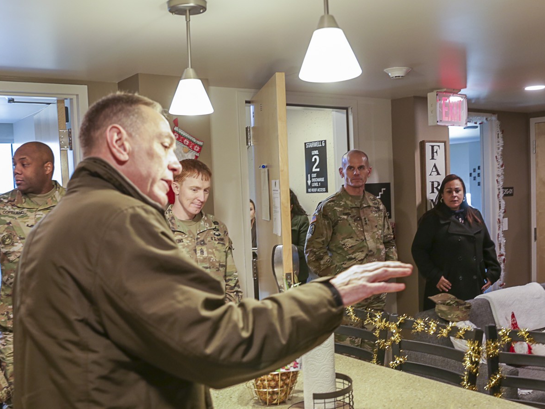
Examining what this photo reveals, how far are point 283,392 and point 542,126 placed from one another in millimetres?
5612

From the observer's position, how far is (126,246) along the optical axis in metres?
0.97

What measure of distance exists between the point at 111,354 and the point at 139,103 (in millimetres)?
469

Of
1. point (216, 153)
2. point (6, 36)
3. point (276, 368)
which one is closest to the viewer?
point (276, 368)

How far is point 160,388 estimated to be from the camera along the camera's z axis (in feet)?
3.31

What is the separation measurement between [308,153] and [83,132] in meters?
4.45

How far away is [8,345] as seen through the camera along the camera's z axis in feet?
9.07

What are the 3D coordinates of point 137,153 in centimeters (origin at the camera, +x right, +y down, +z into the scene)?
(-25, -10, 114)

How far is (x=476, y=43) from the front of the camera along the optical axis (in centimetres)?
301

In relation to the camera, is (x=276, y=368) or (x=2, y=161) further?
(x=2, y=161)

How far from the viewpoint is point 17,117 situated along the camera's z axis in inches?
233

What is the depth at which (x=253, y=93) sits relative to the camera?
4.05 m

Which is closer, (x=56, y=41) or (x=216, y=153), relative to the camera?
(x=56, y=41)

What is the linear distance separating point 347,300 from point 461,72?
3.15 meters

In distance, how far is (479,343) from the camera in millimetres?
2022

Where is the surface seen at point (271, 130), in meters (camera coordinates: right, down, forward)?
(0.00, -0.38, 3.10)

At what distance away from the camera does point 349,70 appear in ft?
5.67

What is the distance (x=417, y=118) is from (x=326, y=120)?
37.3 inches

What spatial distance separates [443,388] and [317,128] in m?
3.94

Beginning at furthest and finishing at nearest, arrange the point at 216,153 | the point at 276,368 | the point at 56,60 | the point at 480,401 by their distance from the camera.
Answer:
the point at 216,153
the point at 56,60
the point at 480,401
the point at 276,368

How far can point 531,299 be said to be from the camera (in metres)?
4.17

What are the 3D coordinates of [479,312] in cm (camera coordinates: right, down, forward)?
(137, 71, 388)

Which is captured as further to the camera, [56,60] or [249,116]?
[249,116]
